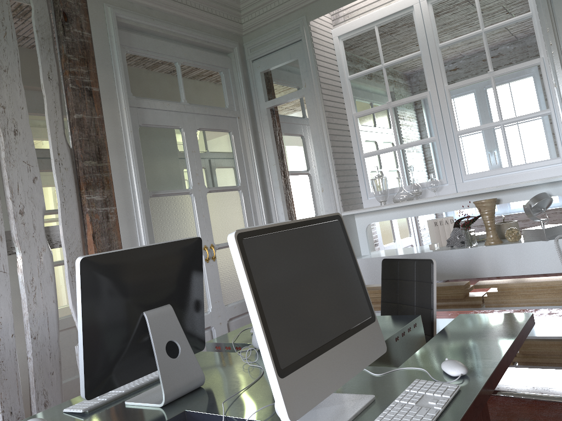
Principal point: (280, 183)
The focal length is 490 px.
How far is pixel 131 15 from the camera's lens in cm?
311

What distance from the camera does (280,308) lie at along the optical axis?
3.60 ft

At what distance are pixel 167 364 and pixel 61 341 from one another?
297cm

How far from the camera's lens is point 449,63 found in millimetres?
3407

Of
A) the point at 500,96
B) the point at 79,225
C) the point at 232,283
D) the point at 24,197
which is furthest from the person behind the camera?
the point at 232,283

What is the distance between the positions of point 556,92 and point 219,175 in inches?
87.9

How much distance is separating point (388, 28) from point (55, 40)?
269 centimetres

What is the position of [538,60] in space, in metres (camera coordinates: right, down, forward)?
(1.62, -0.78, 3.06)

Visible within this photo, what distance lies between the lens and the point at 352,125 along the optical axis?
12.6 feet

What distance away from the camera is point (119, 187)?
9.30ft

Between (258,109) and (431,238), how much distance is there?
168 centimetres

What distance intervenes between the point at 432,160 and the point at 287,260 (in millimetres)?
2589

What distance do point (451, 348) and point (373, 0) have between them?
2927 mm

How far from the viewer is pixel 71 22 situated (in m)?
2.78

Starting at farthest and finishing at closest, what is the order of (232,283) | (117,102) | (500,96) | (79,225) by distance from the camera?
(232,283) → (500,96) → (117,102) → (79,225)

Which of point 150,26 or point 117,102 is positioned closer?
point 117,102

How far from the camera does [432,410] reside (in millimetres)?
1098

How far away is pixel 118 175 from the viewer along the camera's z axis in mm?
2845

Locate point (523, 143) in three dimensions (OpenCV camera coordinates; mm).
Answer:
(1573, -260, 3148)

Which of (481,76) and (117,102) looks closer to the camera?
(117,102)

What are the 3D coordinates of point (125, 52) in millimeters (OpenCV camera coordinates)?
(-991, -839, 3107)

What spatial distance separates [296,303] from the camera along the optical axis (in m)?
1.15

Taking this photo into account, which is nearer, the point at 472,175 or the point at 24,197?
the point at 24,197
